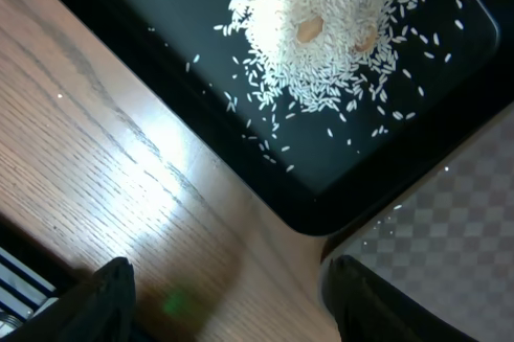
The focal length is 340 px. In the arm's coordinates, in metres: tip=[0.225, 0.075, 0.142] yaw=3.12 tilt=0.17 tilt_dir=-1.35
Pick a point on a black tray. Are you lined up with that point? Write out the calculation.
Black tray: at (334, 191)
Going straight down, the gripper lands at: (236, 141)
Gap right in the image ≈ 0.072 m
Gap up in the image ≈ -0.035 m
Image right, in the arm's axes = (cos(yaw), sin(yaw)) = (cos(3.12), sin(3.12)) = (-1.000, 0.022)
Image up, in the arm's axes = (-sin(yaw), cos(yaw)) = (-0.022, -1.000)
Move = gap right × image right + gap up × image up = 0.072 × (-1.000, 0.022) + (-0.035) × (-0.022, -1.000) = (-0.071, 0.037) m
New position = tip + move = (0.225, 0.075) + (-0.071, 0.037) = (0.154, 0.112) m
Distance to move = √((-0.071)² + 0.037²) = 0.080 m
Lined up (within 0.02 m)? 0.080 ≥ 0.02, so no
